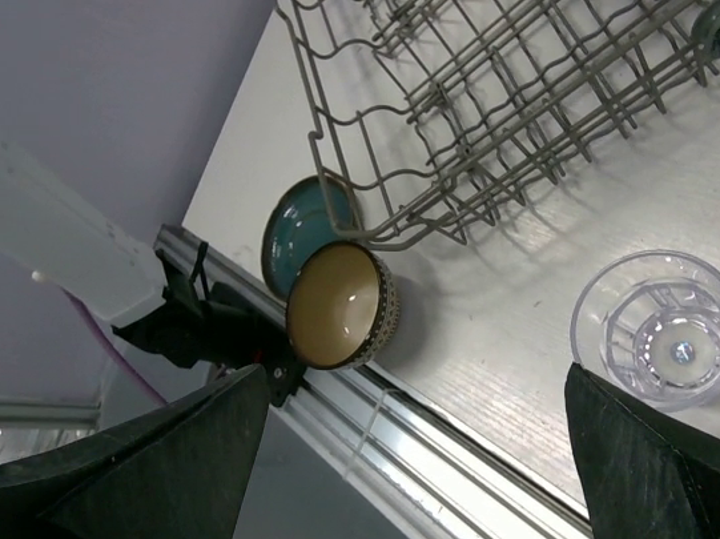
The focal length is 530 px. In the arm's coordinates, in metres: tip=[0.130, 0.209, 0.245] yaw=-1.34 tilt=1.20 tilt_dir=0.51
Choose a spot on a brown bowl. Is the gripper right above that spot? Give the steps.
Brown bowl: pixel (344, 309)
Where the gripper would land: (643, 414)
Offset right in the image ≈ -0.251 m
Offset up in the image ≈ 0.101 m
Image right, in the arm's axes = (cos(yaw), sin(yaw)) = (cos(-1.34), sin(-1.34)) = (0.229, -0.973)
Image up, in the arm's axes = (-sin(yaw), cos(yaw)) = (0.973, 0.229)
Move = offset right × image right + offset up × image up = -0.251 × (0.229, -0.973) + 0.101 × (0.973, 0.229) = (0.041, 0.267) m
Goal = tip + move = (0.130, 0.209) + (0.041, 0.267) = (0.171, 0.476) m
Distance to move = √(0.041² + 0.267²) = 0.270 m
Lined up (within 0.02 m)? 0.270 ≥ 0.02, so no
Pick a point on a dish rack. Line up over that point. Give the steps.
Dish rack: pixel (506, 84)
Where the gripper would land: (643, 414)
Offset right in the image ≈ -0.088 m
Offset up in the image ≈ 0.284 m
Image right, in the arm's axes = (cos(yaw), sin(yaw)) = (cos(-1.34), sin(-1.34)) = (0.229, -0.973)
Image up, in the arm's axes = (-sin(yaw), cos(yaw)) = (0.973, 0.229)
Move = offset right × image right + offset up × image up = -0.088 × (0.229, -0.973) + 0.284 × (0.973, 0.229) = (0.256, 0.151) m
Goal = tip + move = (0.130, 0.209) + (0.256, 0.151) = (0.386, 0.360) m
Distance to move = √(0.256² + 0.151²) = 0.297 m
Lined up before moving (within 0.02 m)? 0.297 ≥ 0.02, so no
